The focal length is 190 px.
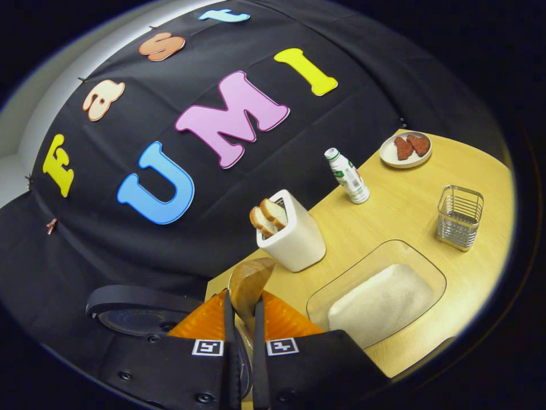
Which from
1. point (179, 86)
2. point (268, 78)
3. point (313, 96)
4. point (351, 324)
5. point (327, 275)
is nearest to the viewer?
point (351, 324)

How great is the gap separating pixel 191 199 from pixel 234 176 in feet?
0.623

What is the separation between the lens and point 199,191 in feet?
2.106

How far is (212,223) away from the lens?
694mm

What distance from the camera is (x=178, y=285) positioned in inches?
28.23

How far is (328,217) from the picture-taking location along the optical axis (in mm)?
601

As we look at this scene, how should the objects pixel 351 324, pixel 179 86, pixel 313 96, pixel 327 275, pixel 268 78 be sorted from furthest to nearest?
pixel 313 96, pixel 268 78, pixel 179 86, pixel 327 275, pixel 351 324

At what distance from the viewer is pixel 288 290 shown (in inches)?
18.00

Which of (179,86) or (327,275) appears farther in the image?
(179,86)

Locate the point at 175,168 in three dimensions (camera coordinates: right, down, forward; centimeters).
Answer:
(-35.4, -15.8, 58.9)

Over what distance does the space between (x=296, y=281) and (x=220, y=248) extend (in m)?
0.396

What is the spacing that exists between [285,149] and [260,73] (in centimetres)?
37.7

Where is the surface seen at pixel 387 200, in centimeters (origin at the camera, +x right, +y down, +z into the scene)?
(33.9, -1.8, 45.5)

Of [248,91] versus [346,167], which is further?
[248,91]

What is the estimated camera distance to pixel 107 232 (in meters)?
0.537

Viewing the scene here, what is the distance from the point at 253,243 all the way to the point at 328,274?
1.350 feet

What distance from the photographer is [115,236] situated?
0.554m

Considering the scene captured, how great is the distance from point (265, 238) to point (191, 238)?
15.72 inches

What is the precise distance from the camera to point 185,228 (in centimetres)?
67.0

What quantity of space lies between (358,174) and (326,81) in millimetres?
513

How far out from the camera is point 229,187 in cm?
66.8

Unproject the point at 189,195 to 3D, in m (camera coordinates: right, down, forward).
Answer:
(-0.313, -0.042, 0.635)

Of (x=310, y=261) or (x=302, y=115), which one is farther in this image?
(x=302, y=115)
